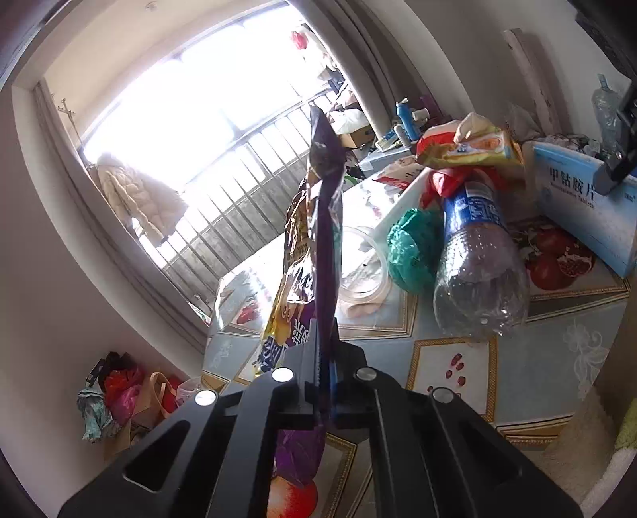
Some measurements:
How do pixel (272,150) and pixel (415,299) compare, which is closer to the camera? -> pixel (415,299)
Distance of pixel (296,143) from camera < 1 meter? Yes or no? -> No
how far away is pixel (202,242) from the camera in this shot
Measure in meters. -> 2.21
Work out how far pixel (202,242) is from pixel (272,150). Measure in meters. -> 1.11
What's the z-distance of pixel (240,248) from the camera in meters? -> 2.35
Can you tell how far pixel (148,164) is from the camera in meters? -> 1.75
